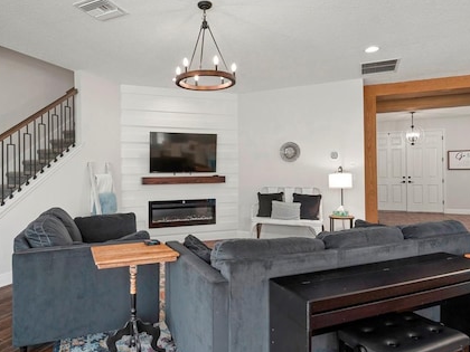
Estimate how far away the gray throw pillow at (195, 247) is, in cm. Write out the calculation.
Edges: (184, 238), (210, 256)
Physical size ≈ 22.5 cm
Apparent size = √((210 − 184)² + (256 − 238)²) = 32 px
Focal length ≈ 340 px
Depth = focal length × physical size ÷ apparent size = 340 × 22.5 ÷ 32 = 239.1 cm
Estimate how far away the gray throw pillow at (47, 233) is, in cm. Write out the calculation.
Edges: (21, 233), (67, 230)
Physical size ≈ 35.2 cm
Apparent size = √((67 − 21)² + (233 − 230)²) = 46 px
Depth = focal length × physical size ÷ apparent size = 340 × 35.2 ÷ 46 = 260.2 cm
